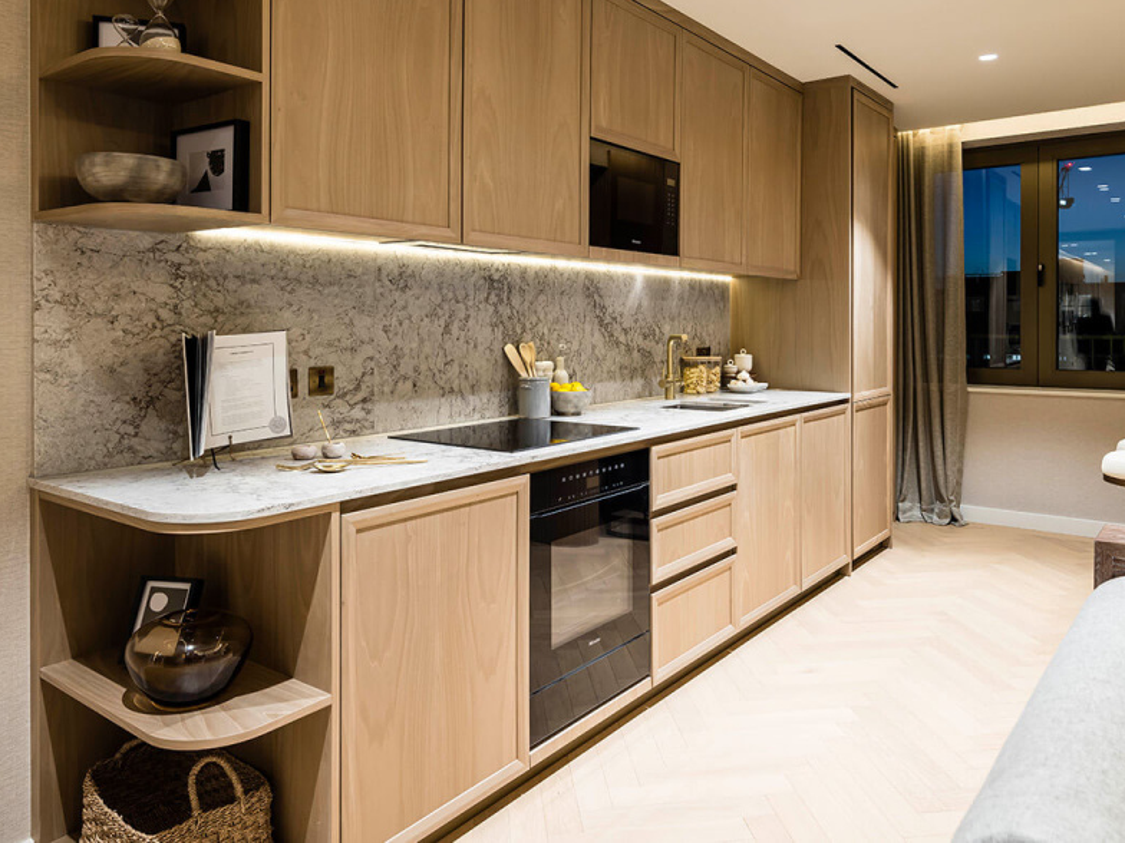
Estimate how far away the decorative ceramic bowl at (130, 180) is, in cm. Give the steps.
Endpoints: (76, 175), (185, 178)
True span ≈ 22.9 cm
Span in pixels = sqrt((185 - 76)^2 + (178 - 175)^2) = 109 px
Focal length ≈ 830 px
Distance = focal length * true span / span in pixels = 830 * 22.9 / 109 = 174.4 cm
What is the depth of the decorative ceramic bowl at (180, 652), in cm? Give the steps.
Endpoints: (124, 656), (246, 656)
True span ≈ 24.7 cm
Span in pixels = 246 - 124 = 122 px
Distance = focal length * true span / span in pixels = 830 * 24.7 / 122 = 168.0 cm
